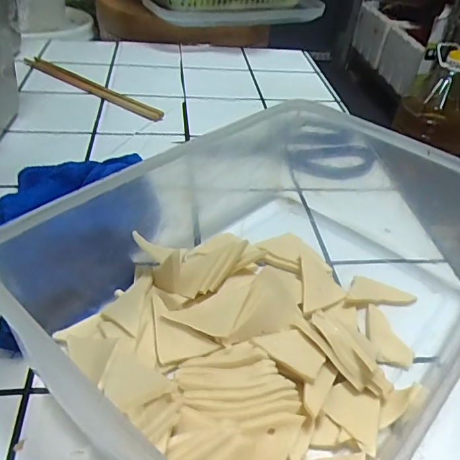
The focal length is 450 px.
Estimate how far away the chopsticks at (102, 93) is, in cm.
56.0
